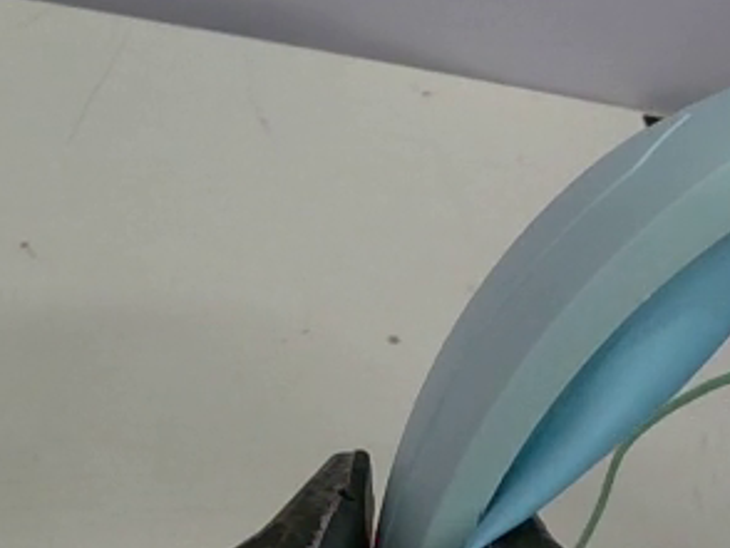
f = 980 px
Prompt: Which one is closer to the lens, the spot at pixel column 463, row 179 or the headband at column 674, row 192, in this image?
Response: The headband at column 674, row 192.

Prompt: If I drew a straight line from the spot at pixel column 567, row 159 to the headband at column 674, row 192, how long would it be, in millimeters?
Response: 633 mm.

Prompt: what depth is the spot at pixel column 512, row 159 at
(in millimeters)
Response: 700 mm.

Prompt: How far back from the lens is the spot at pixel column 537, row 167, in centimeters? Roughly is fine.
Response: 71 cm.

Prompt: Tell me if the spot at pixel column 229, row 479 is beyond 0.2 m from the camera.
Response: Yes.

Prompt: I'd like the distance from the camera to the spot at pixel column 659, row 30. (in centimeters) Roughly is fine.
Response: 73 cm.

